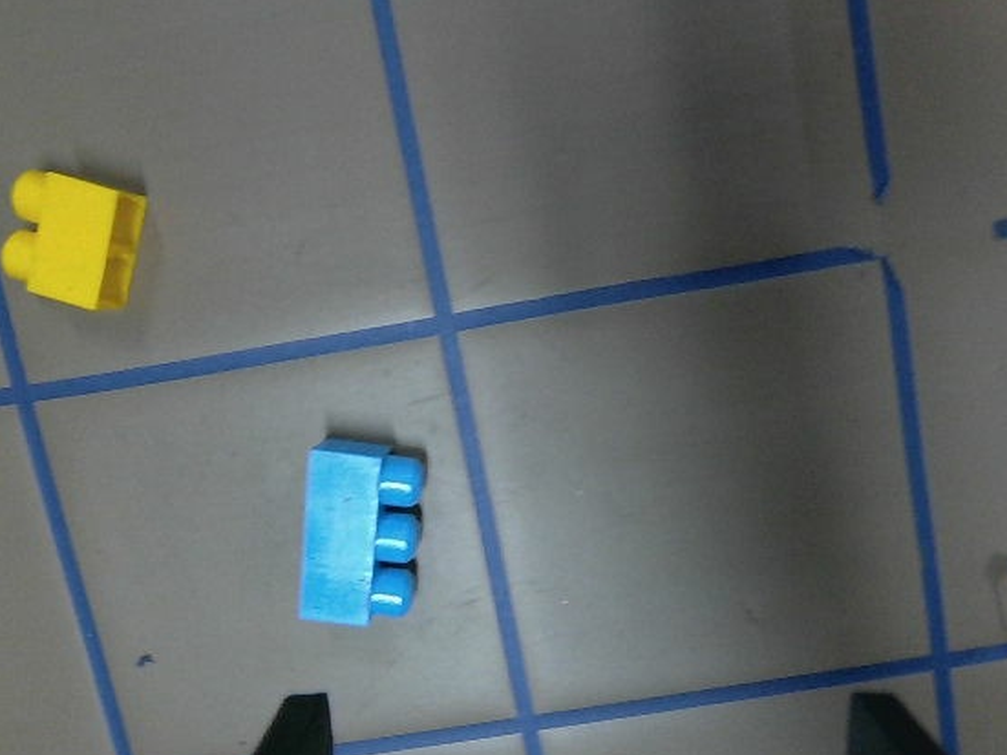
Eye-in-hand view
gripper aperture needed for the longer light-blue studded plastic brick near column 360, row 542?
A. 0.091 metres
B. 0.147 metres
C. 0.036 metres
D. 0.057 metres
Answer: D
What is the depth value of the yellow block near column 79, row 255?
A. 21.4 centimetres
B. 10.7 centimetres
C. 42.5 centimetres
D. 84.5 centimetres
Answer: C
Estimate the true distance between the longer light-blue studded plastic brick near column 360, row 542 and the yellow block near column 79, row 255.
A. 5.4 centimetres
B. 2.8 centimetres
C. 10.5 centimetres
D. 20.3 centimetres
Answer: D
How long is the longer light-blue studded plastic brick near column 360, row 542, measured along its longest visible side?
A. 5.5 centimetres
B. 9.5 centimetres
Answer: B
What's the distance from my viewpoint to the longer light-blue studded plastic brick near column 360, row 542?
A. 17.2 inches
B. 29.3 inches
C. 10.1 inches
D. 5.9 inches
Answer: A
